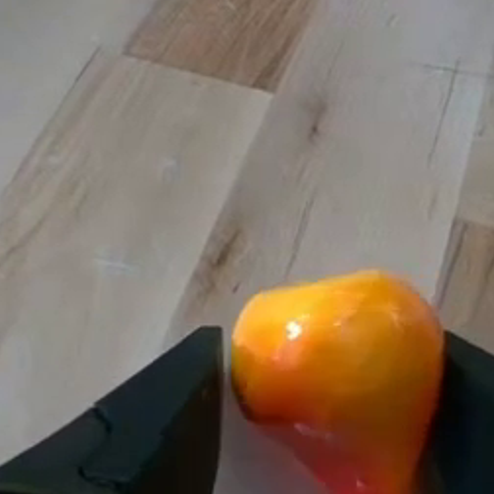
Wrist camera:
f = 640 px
I need the width of the orange fruit at (x=334, y=336). Answer: 1.2 inches
